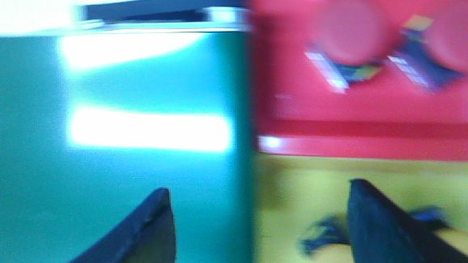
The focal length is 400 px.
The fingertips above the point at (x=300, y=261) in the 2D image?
Yes.
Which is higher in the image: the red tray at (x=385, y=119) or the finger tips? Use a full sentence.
In the image, the red tray at (x=385, y=119) appears higher than the finger tips.
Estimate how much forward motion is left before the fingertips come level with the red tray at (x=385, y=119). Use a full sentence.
In the pointing direction, the distance still to close between the jaws and the red tray at (x=385, y=119) is 15.9 cm.
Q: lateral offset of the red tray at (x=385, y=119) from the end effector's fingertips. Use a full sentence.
Lining my fingers up with the red tray at (x=385, y=119) takes a sideways move of 8.5 cm to the right.
